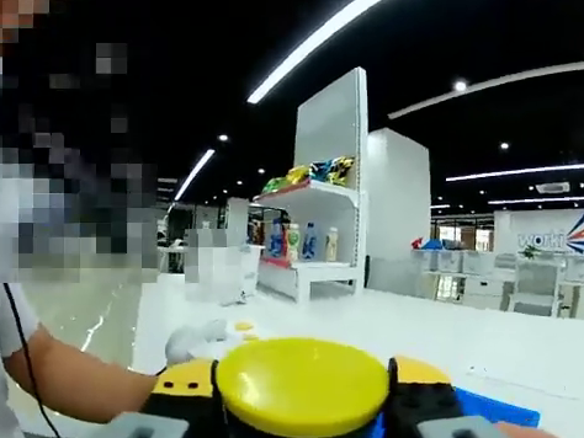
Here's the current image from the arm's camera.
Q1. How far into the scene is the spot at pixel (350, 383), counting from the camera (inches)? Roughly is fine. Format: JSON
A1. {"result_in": 3}

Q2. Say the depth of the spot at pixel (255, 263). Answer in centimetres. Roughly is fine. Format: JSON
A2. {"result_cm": 115}

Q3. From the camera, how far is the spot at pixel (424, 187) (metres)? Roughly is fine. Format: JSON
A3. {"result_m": 3.29}

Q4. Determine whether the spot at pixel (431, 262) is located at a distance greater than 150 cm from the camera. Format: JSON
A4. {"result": true}

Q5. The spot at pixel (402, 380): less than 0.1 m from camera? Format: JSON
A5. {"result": true}

